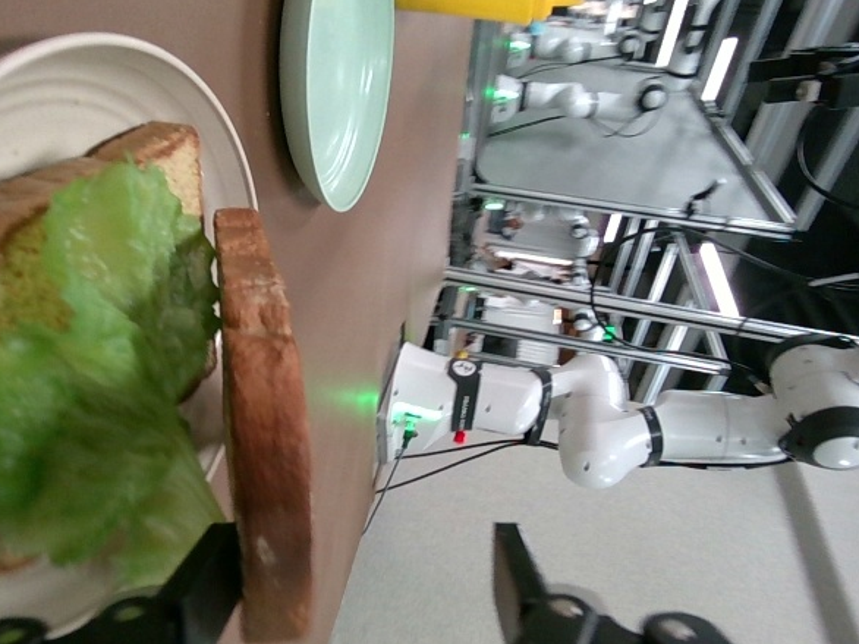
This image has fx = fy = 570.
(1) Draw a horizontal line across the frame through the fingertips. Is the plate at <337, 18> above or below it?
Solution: above
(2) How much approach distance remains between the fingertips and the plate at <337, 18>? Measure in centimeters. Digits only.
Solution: 26.8
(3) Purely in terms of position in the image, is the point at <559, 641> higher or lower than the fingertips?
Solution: lower
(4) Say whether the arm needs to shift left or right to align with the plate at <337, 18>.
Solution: left
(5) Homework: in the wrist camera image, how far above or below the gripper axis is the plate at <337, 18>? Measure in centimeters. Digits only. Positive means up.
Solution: 26.4
